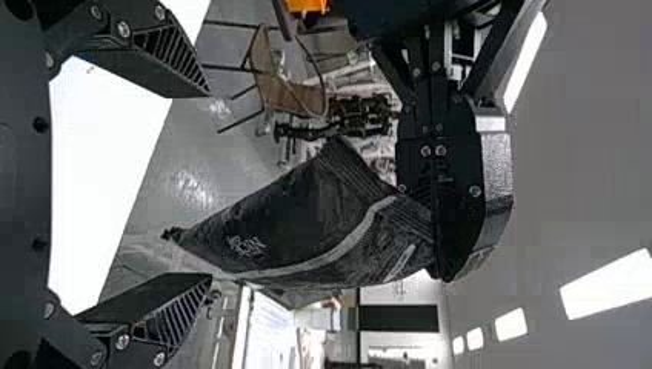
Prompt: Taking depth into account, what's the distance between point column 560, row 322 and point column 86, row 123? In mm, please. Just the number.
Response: 4032

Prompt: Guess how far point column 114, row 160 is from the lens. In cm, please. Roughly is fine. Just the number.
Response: 45

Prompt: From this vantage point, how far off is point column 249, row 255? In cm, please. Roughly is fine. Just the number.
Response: 16

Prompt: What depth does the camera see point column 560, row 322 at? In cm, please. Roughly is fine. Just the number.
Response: 321

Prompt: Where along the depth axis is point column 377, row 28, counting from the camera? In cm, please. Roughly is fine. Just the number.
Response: 18

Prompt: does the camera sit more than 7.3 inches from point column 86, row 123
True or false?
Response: true

